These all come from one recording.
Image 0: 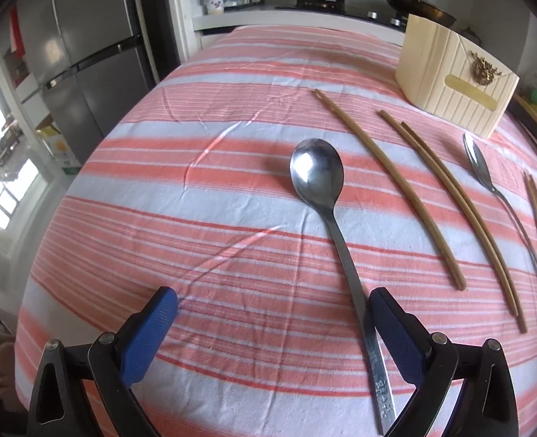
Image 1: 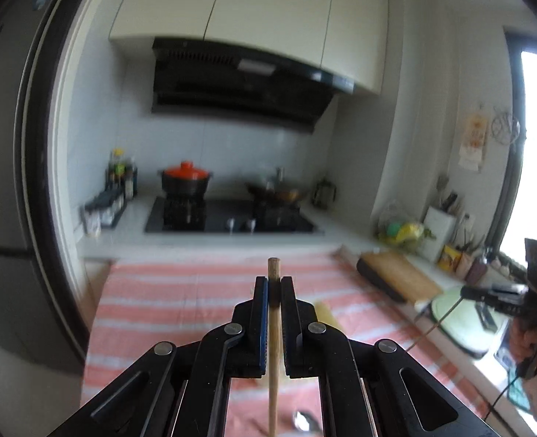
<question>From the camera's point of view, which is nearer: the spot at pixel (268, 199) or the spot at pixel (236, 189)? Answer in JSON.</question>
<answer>{"value": "spot at pixel (268, 199)"}</answer>
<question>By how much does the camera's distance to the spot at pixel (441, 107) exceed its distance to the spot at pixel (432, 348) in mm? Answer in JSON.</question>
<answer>{"value_mm": 328}</answer>
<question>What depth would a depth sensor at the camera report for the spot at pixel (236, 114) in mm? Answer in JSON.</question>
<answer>{"value_mm": 1044}</answer>
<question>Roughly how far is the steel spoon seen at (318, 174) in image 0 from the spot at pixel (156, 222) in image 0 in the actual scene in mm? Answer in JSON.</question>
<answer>{"value_mm": 105}</answer>
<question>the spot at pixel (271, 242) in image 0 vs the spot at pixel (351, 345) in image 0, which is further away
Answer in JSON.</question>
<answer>{"value": "spot at pixel (271, 242) in image 0"}</answer>
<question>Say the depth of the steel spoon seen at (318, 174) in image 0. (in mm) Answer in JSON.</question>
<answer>{"value_mm": 131}</answer>
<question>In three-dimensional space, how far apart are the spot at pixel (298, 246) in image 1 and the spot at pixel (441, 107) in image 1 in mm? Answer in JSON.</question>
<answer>{"value_mm": 987}</answer>
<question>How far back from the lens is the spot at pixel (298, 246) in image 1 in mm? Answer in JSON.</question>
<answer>{"value_mm": 847}</answer>
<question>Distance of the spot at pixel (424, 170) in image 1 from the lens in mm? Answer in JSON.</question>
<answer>{"value_mm": 909}</answer>
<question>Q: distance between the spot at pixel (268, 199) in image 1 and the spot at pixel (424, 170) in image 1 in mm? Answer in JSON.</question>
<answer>{"value_mm": 785}</answer>
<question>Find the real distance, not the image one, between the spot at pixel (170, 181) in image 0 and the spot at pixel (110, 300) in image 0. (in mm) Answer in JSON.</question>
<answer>{"value_mm": 91}</answer>
